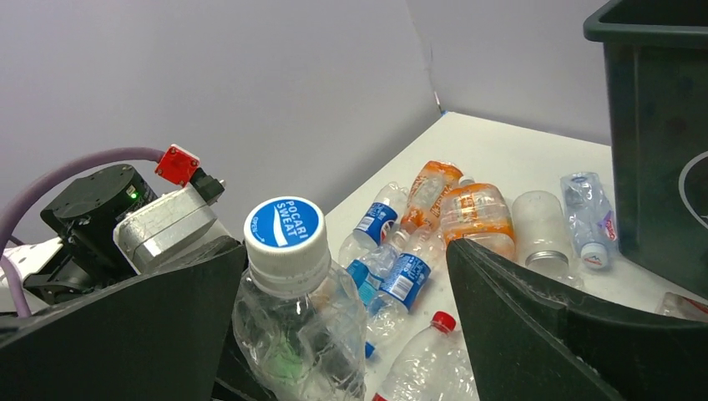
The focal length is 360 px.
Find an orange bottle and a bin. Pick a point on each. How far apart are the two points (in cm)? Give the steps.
Orange bottle: pixel (475, 215), depth ~ 58.3 cm
Bin: pixel (652, 31), depth ~ 27.4 cm
Gap in the image plane ~ 15.7 cm
Depth gap = 58.3 - 27.4 = 30.9 cm
Total distance = sqrt(gap in the image plane**2 + depth gap**2) = sqrt(15.7**2 + 30.9**2) = 34.7 cm
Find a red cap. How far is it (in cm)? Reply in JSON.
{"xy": [443, 322], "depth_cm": 49.8}
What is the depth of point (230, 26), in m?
0.64
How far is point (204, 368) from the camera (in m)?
0.12
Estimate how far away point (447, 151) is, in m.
0.84
